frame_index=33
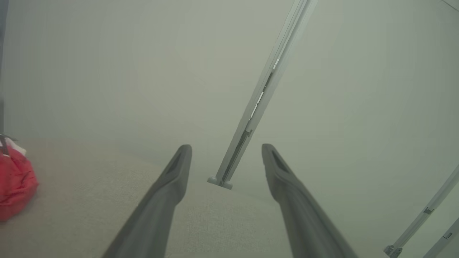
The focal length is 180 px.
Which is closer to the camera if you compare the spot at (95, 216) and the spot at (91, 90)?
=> spot at (95, 216)
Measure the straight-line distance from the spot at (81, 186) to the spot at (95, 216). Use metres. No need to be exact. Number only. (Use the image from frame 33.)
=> 0.08
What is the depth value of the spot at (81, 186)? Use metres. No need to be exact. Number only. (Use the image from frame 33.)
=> 0.30
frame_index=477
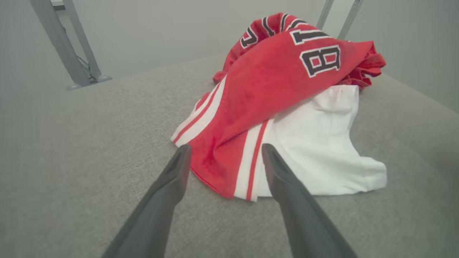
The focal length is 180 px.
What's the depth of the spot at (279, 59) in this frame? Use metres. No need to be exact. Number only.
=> 0.15
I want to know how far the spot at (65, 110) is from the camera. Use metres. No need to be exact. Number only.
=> 0.20
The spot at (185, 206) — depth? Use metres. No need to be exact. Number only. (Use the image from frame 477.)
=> 0.13
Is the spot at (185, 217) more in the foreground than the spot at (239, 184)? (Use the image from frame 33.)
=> yes
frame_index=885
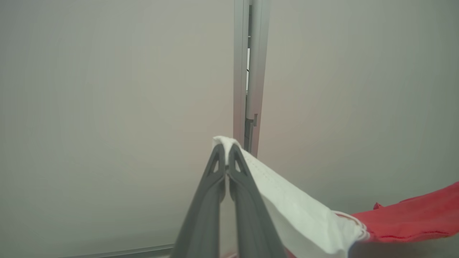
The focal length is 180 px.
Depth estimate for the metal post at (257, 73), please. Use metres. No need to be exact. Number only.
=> 0.40
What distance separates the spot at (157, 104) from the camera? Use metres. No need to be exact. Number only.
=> 0.39
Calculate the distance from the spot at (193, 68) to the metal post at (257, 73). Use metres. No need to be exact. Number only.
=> 0.14
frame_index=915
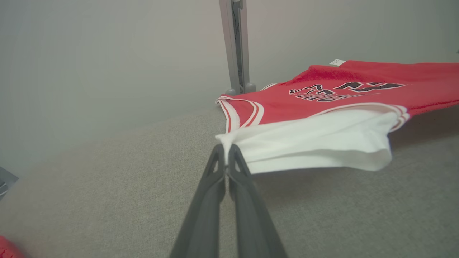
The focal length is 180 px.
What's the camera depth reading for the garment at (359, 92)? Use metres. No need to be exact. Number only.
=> 0.26
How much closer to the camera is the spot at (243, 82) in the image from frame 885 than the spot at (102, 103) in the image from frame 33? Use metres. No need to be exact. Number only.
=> 0.27
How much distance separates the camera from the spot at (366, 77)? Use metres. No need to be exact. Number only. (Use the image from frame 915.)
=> 0.31
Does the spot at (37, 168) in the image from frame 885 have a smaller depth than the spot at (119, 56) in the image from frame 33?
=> yes
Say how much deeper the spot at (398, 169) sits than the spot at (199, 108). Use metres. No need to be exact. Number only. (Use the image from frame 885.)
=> 0.18
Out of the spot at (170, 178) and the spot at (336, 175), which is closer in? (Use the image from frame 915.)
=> spot at (336, 175)
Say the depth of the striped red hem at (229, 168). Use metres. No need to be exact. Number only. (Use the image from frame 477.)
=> 0.13
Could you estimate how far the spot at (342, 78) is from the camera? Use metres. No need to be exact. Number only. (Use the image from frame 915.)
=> 0.34
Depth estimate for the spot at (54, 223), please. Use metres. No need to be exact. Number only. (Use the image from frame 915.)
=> 0.21
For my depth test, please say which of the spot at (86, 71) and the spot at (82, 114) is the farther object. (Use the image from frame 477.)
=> spot at (86, 71)
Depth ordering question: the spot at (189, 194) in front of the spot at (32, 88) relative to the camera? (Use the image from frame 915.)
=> yes
